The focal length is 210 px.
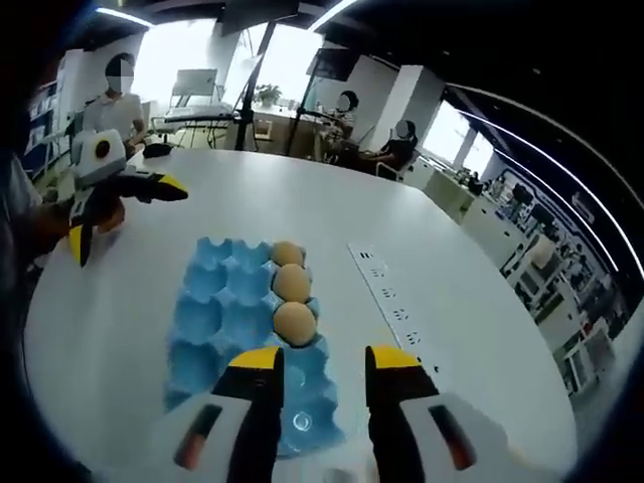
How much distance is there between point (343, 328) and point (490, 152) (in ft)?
22.21

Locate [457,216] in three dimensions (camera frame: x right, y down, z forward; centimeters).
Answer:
(187.7, -46.9, 256.5)

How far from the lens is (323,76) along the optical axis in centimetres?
140.6

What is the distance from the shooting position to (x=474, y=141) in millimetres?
4366

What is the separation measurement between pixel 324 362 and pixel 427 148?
18.015ft

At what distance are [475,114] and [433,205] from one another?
530.9 cm

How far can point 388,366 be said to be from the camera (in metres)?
0.09

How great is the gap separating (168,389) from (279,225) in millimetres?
302

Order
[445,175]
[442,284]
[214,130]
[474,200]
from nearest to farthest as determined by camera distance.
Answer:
1. [442,284]
2. [474,200]
3. [445,175]
4. [214,130]

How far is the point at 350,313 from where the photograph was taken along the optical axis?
26.6 centimetres

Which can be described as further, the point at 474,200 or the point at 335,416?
the point at 474,200

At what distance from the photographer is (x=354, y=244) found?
0.39 meters

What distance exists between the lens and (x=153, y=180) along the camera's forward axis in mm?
195

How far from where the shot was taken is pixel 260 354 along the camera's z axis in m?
0.10

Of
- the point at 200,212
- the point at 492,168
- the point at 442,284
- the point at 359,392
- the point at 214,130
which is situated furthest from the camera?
the point at 492,168

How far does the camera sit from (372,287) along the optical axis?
0.32 meters

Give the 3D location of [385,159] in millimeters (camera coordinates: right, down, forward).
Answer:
(629, -933, 1985)

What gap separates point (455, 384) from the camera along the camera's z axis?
211mm

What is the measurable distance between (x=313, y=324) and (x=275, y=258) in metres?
0.10

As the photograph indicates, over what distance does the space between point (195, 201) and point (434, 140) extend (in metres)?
5.49

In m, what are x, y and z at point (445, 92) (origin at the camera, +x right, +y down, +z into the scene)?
(2.781, -3.650, 3.281)

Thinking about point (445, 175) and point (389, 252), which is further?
point (445, 175)
